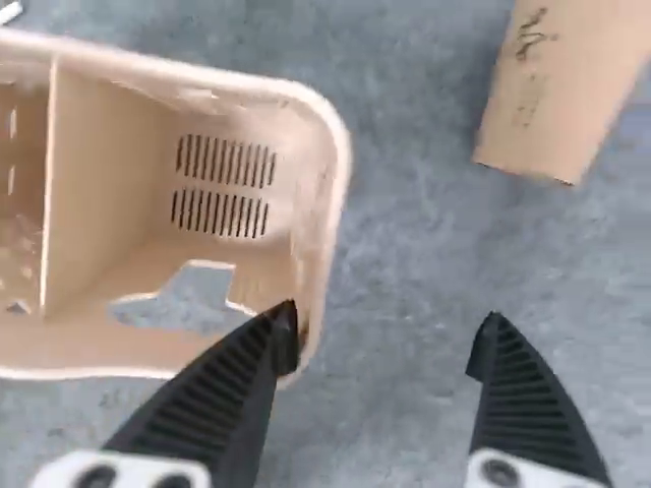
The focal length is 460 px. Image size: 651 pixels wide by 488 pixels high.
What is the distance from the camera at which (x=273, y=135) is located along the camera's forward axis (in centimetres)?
26.0

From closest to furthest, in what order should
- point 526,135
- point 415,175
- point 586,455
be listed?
point 586,455, point 526,135, point 415,175

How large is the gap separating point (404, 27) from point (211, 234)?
158mm

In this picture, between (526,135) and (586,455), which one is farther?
(526,135)

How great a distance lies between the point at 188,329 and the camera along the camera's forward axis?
270mm

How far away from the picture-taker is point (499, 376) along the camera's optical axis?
0.330 ft

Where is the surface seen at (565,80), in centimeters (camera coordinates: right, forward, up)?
(10.8, 20.7, 7.0)

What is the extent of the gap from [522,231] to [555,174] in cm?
6.2

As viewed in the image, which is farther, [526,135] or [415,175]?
[415,175]

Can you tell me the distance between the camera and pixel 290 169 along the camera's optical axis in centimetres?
26.3

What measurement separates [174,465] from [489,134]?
21.9 centimetres

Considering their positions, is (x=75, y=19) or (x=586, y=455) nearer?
(x=586, y=455)

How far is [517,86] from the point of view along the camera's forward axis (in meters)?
0.22

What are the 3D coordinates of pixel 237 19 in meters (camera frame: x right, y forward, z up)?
(-0.045, 0.251, 0.118)

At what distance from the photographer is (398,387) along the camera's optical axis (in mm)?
284

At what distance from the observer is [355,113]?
0.26m

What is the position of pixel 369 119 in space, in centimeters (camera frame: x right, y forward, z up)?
(2.8, 26.2, 6.8)

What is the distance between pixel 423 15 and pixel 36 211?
22.0 cm

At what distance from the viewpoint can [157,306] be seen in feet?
0.88

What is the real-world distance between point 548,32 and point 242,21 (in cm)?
15.3

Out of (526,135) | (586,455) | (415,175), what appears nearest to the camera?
(586,455)

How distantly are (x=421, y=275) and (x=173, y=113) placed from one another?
0.550ft

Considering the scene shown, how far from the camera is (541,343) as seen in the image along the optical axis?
0.28m
